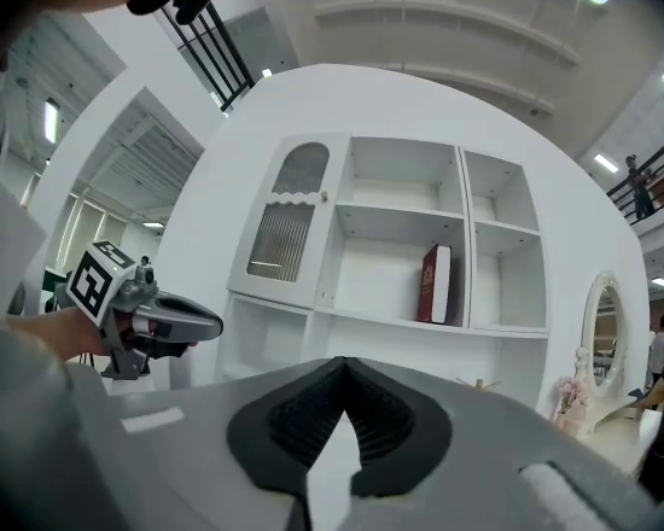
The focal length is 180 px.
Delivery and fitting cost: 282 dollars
(1) How far are the book at x=434, y=284 and the point at x=207, y=363 from each other?
Solution: 983 millimeters
(2) From this vantage point, how far off is the point at x=207, y=363?
Solution: 701 millimeters
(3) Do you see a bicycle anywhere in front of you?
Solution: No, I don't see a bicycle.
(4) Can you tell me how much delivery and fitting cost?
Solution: 282 dollars
(5) Of the book at x=434, y=284 and the point at x=441, y=184, is the latter farther from the camera? Answer yes or no.
Solution: yes
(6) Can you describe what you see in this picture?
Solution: A gripper points towards a pale wall cabinet with open shelves, a ribbed-glass door and a single red book, with a hand holding another gripper device on the left and an ornate mirror on the right.
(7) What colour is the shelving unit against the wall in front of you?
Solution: The shelving unit is white.
